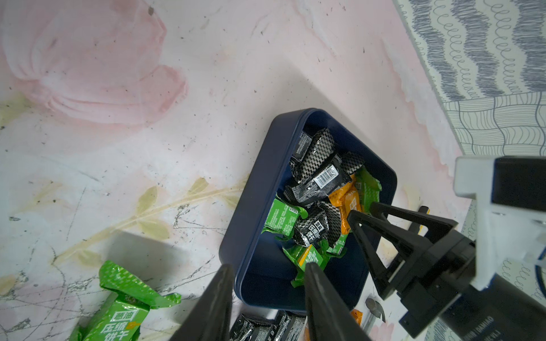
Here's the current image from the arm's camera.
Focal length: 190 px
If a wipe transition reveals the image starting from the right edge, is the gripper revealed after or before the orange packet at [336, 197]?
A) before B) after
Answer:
B
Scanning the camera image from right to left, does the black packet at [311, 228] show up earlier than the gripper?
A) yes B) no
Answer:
A
